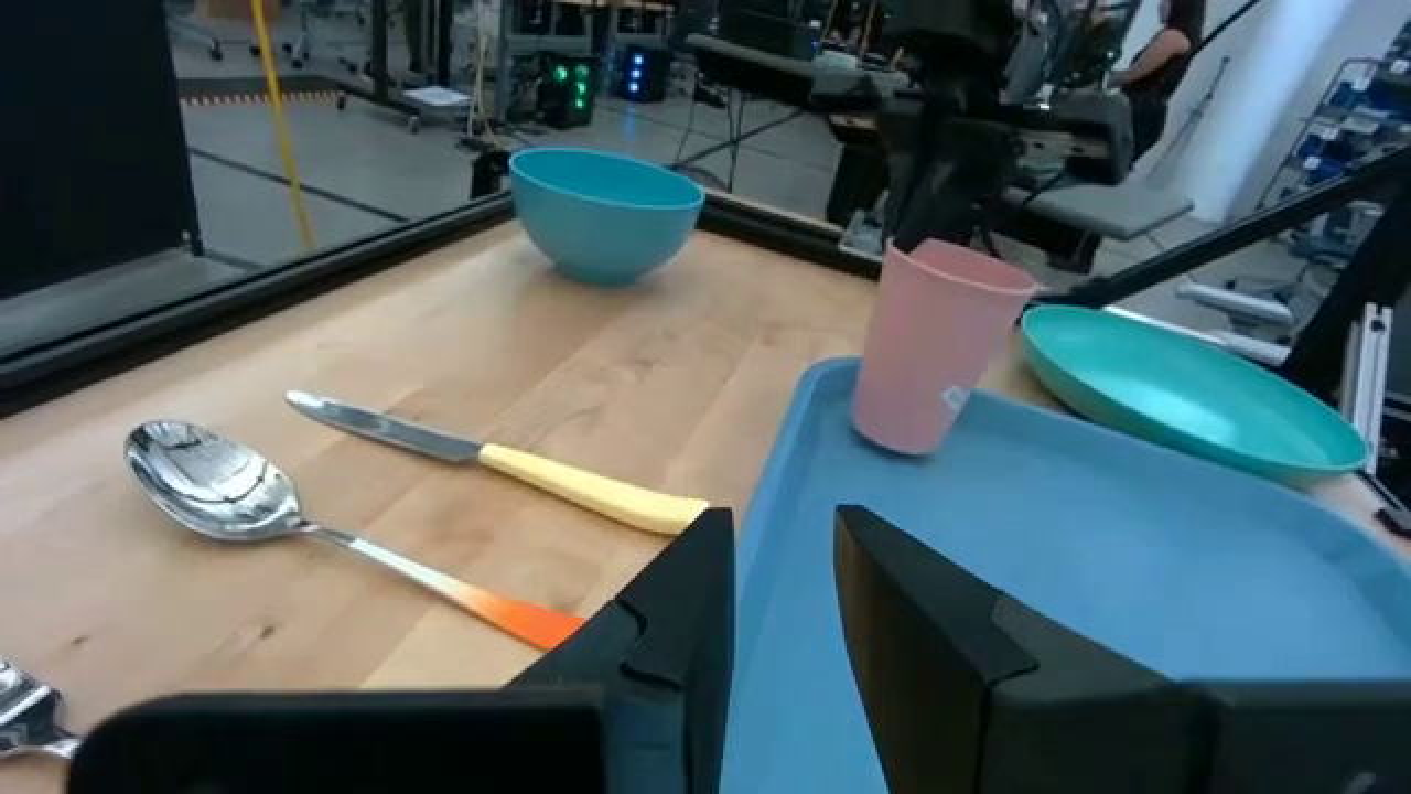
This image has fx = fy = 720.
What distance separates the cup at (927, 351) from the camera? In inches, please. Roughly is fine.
roughly 15in
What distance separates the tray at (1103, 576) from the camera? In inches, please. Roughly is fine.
roughly 15in
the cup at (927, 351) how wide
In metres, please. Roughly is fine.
roughly 0.07m
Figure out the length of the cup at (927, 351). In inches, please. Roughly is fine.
roughly 5in
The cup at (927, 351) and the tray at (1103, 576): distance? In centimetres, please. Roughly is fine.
roughly 15cm
